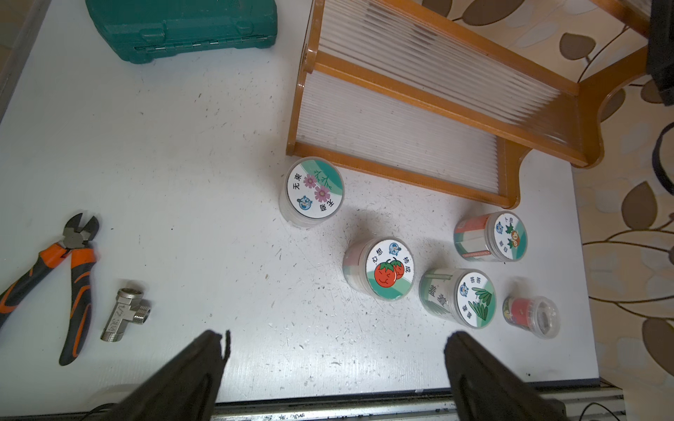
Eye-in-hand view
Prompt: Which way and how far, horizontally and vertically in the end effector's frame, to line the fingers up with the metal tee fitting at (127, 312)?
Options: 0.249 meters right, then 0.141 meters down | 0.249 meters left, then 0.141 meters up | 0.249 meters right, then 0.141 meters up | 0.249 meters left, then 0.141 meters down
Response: 0.249 meters left, then 0.141 meters down

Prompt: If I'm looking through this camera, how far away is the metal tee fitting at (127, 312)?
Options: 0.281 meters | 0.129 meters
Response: 0.281 meters

